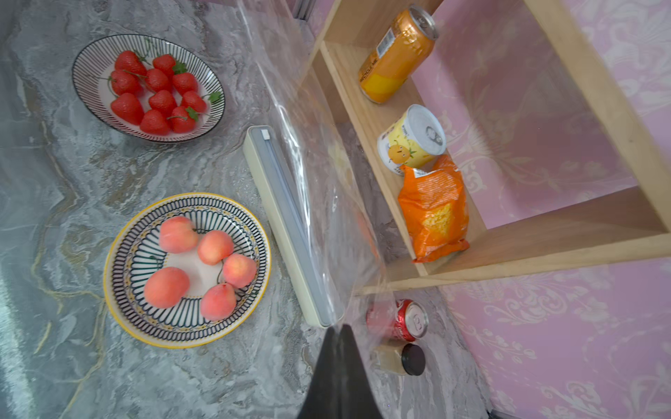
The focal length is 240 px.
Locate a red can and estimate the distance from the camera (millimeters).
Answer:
[408, 321], 400 millimeters

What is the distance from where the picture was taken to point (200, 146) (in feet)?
1.44

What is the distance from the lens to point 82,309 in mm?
295

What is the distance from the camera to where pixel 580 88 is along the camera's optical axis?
0.17 meters

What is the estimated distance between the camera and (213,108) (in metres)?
0.45

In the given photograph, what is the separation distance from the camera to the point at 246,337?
0.37 meters

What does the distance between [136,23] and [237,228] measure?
1.395 ft

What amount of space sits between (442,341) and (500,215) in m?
0.32

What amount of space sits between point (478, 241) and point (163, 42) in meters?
0.64

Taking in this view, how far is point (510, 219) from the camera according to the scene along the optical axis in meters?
0.47

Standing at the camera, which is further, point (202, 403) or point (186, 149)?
point (186, 149)

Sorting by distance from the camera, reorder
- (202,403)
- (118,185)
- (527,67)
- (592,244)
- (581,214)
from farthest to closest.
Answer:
(527,67)
(118,185)
(202,403)
(581,214)
(592,244)

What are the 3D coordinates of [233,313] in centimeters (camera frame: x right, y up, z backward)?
(-15.6, -15.4, -35.9)

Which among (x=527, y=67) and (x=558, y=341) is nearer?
(x=527, y=67)

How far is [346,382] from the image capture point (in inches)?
2.65

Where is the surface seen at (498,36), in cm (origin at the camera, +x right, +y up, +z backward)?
(28.5, 27.6, -41.0)

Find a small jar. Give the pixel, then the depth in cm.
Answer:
[399,359], 39.6 cm

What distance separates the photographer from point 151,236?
345 millimetres

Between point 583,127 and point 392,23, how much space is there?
1.086 ft
